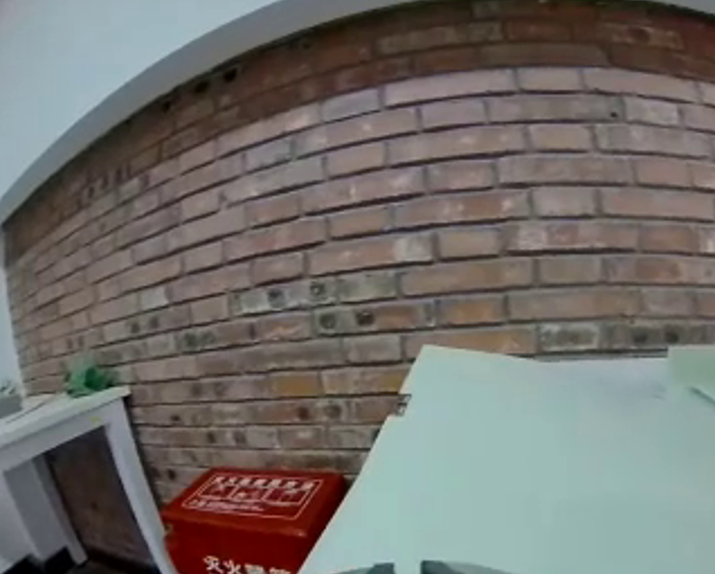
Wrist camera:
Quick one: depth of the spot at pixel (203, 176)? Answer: 755 millimeters
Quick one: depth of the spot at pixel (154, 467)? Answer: 815 millimeters
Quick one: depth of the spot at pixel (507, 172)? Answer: 559 millimeters
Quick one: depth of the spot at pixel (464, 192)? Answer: 582 millimeters
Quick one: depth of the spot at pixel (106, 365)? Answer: 867 millimeters
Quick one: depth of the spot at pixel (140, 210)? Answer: 819 millimeters
